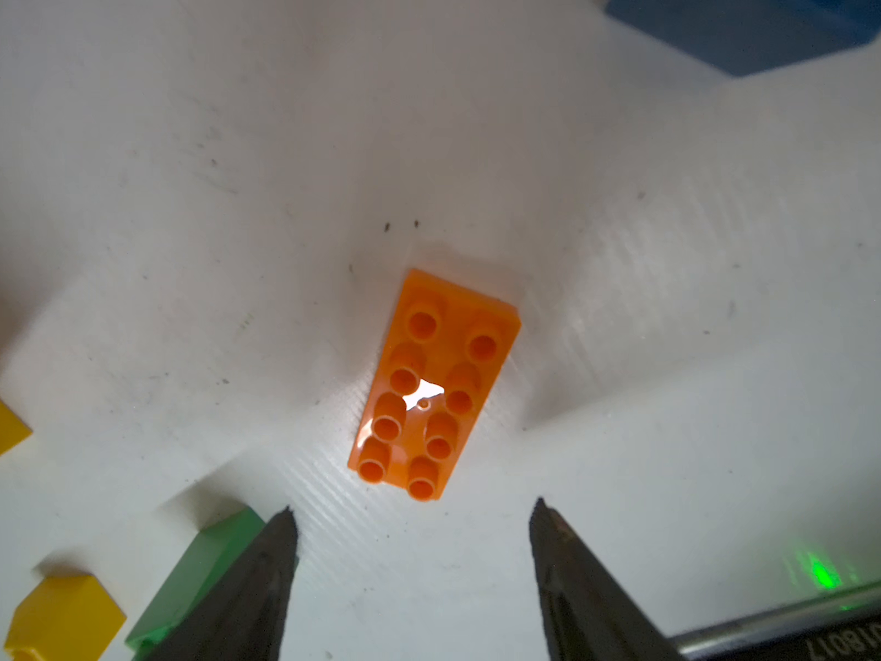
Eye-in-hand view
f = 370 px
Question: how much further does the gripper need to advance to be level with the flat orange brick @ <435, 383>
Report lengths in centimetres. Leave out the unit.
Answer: 2.8

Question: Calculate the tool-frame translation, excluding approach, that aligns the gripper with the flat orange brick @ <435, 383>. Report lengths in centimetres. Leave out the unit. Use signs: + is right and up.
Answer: [0.8, 2.5]

